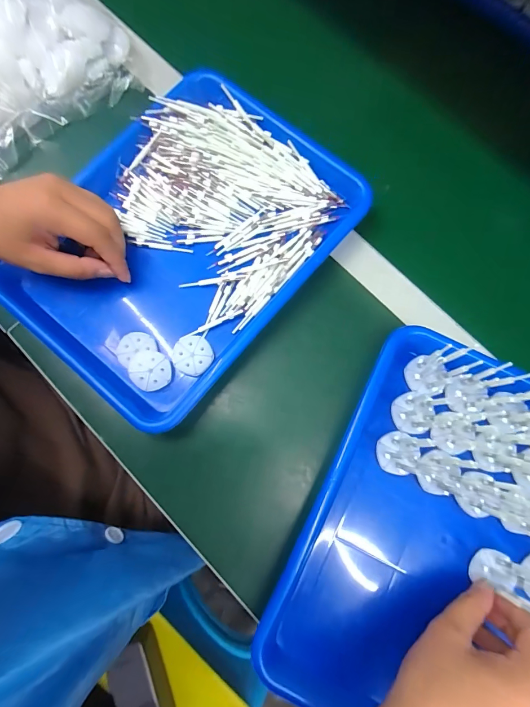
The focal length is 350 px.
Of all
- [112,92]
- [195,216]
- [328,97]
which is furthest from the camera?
[328,97]

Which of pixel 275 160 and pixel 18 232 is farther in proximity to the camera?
pixel 275 160

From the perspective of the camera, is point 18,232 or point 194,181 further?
point 194,181

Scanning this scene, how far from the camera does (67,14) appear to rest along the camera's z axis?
40.3cm

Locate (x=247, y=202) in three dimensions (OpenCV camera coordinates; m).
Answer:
(-0.018, -0.155, 0.379)

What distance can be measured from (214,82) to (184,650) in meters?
0.793

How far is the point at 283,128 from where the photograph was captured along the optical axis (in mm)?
376

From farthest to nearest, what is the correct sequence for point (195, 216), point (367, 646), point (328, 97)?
point (328, 97) → point (195, 216) → point (367, 646)

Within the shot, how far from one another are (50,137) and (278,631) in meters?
0.551

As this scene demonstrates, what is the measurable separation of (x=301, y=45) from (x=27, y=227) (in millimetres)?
533

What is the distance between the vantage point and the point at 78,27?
1.333ft

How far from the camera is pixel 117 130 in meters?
0.396

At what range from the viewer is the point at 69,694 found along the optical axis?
239 millimetres

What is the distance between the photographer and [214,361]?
33.9cm

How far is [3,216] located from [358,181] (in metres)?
0.319

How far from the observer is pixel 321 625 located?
0.298 metres

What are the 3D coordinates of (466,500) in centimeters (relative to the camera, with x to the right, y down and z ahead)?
(18.1, 13.2, 30.7)

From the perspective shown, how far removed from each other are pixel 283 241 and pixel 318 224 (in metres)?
0.041

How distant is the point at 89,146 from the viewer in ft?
1.321

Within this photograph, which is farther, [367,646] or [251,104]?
[251,104]

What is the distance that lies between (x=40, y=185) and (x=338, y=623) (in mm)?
460

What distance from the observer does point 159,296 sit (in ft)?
1.192

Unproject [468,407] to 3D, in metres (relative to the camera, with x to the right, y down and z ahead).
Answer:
(0.185, 0.049, 0.317)
